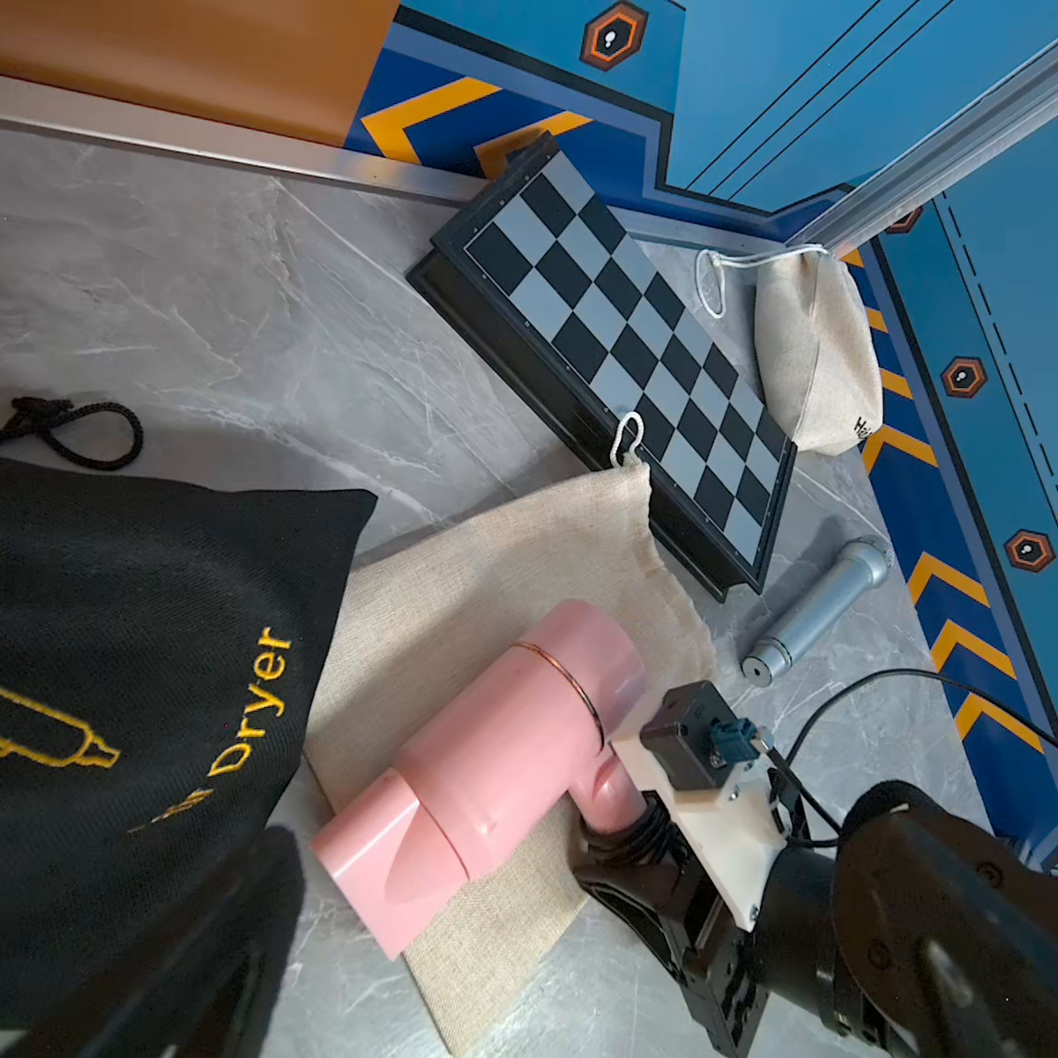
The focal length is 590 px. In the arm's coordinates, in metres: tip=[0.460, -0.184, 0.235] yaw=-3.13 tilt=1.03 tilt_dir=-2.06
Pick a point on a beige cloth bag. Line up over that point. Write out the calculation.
Beige cloth bag: pixel (437, 607)
Spot straight below the gripper: (278, 807)
Gap right in the picture ≈ 0.062 m
Gap up in the picture ≈ 0.091 m
Picture right, in the arm's axes = (cos(yaw), sin(yaw)) = (cos(-3.13), sin(-3.13)) = (-1.000, -0.012)
Picture up, in the arm's axes = (-sin(yaw), cos(yaw)) = (0.012, -1.000)
Move = gap right · picture right + gap up · picture up = 0.062 · (-1.000, -0.012) + 0.091 · (0.012, -1.000) = (-0.061, -0.092) m
Target = tip + move = (0.460, -0.184) + (-0.061, -0.092) = (0.399, -0.276) m
Length of the move = √((-0.061)² + (-0.092)²) = 0.110 m
Lined up to begin with (within 0.02 m)? 0.110 ≥ 0.02, so no
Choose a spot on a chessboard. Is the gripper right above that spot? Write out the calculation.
Chessboard: pixel (555, 295)
Spot straight below the gripper: (278, 807)
Gap right in the picture ≈ 0.106 m
Gap up in the picture ≈ 0.285 m
Picture right, in the arm's axes = (cos(yaw), sin(yaw)) = (cos(-3.13), sin(-3.13)) = (-1.000, -0.012)
Picture up, in the arm's axes = (-sin(yaw), cos(yaw)) = (0.012, -1.000)
Move = gap right · picture right + gap up · picture up = 0.106 · (-1.000, -0.012) + 0.285 · (0.012, -1.000) = (-0.103, -0.286) m
Target = tip + move = (0.460, -0.184) + (-0.103, -0.286) = (0.357, -0.470) m
Length of the move = √((-0.103)² + (-0.286)²) = 0.304 m
Lined up (within 0.02 m)? 0.304 ≥ 0.02, so no
